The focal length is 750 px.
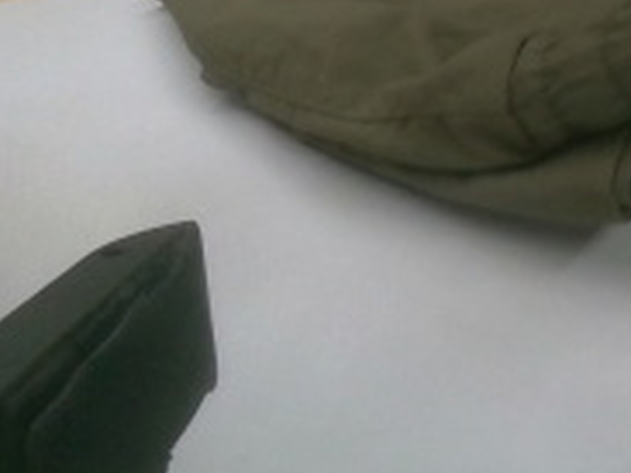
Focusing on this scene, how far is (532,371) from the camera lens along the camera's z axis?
17.7 cm

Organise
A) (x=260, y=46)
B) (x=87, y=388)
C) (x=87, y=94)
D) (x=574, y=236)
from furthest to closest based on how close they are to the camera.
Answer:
(x=87, y=94), (x=260, y=46), (x=574, y=236), (x=87, y=388)

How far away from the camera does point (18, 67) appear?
34.6cm

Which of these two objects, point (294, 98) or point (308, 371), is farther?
point (294, 98)

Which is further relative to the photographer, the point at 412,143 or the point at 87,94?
the point at 87,94

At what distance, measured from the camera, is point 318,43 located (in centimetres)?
26.7

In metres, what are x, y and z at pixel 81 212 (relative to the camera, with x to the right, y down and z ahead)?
(-0.072, -0.008, 0.259)

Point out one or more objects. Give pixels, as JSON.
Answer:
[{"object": "garment", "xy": [470, 32]}]

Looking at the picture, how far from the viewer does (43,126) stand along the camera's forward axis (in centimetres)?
30.4

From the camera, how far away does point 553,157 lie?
20.1 cm

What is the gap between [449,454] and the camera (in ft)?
0.541

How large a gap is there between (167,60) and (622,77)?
20.6 centimetres

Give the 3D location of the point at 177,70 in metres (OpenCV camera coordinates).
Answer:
(-0.055, -0.068, 0.323)

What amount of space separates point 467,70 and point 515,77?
18 mm

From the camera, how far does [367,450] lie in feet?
0.558

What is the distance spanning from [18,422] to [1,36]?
345 millimetres

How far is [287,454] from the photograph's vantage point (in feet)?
0.572

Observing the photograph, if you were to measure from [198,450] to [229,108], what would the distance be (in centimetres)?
15.0
